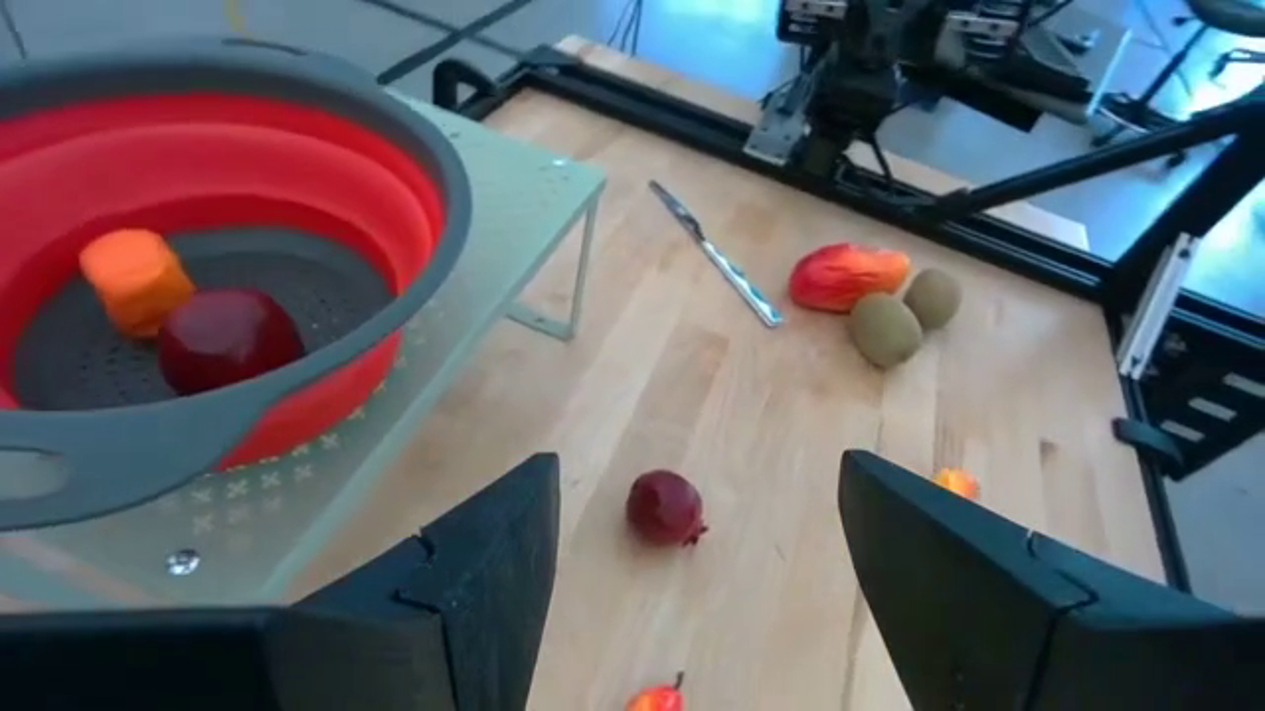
**If a gripper meant to grasp the leftmost of the orange toy fruit at <129, 263> or the brownish-green oval fruit at <884, 328> in the image slipped onto the other one, which did it end up grasping?**
The brownish-green oval fruit

**Excluding the object nearer the right edge of the view, which one remains, the dark red round fruit at <230, 334> or the brownish-green oval fruit at <884, 328>?**
The dark red round fruit

**Counting pixel columns from the left edge, does the orange toy fruit at <129, 263> come after the middle column?**
No

**If a depth map placed the brownish-green oval fruit at <884, 328> at the distance where the dark red round fruit at <230, 334> really is, would the mapped distance for the brownish-green oval fruit at <884, 328> be too low or too high?**
Too low

**If someone blew on the dark red round fruit at <230, 334> from the side facing away from the middle of the photo, which way would it drift in the image, left or right?**
Right

